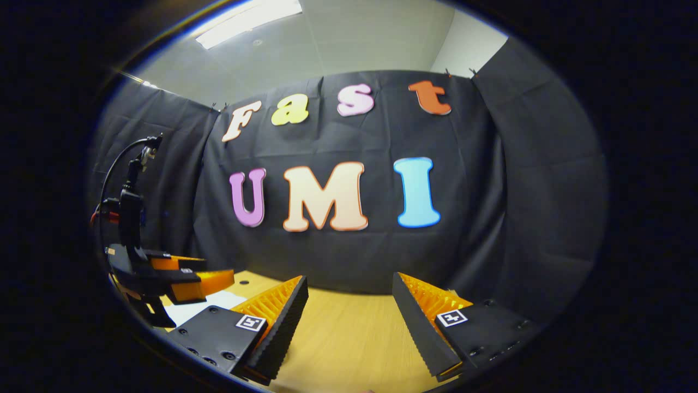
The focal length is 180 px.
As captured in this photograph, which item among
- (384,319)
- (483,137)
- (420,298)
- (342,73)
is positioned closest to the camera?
(420,298)

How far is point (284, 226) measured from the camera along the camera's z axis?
73.1 cm

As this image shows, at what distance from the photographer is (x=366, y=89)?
0.767 metres

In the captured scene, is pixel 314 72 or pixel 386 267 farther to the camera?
pixel 314 72

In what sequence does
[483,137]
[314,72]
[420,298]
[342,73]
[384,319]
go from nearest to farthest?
[420,298], [384,319], [483,137], [342,73], [314,72]

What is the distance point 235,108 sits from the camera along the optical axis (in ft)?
2.992

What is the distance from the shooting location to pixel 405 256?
2.107 ft

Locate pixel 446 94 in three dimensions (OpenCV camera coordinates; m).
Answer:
(0.541, -0.673, 0.684)

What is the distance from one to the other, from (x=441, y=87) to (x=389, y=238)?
0.983 m

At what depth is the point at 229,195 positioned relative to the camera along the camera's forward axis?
79.6 cm

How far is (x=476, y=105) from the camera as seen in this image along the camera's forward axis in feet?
2.100

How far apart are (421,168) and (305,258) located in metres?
0.659

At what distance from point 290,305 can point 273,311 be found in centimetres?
1.3

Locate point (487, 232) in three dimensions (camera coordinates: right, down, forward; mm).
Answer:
(652, 168, 620)

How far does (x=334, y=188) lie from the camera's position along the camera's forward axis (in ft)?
2.368

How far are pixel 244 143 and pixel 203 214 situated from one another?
568 mm

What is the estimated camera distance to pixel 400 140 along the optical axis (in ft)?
2.332

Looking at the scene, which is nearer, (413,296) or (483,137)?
(413,296)

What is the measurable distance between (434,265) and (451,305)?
66.5 centimetres

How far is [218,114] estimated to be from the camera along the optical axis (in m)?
0.944

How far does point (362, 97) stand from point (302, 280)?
943mm

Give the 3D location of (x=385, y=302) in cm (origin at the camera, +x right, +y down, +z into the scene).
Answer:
(14.6, 45.4, 57.5)

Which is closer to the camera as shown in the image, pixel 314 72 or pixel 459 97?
pixel 459 97
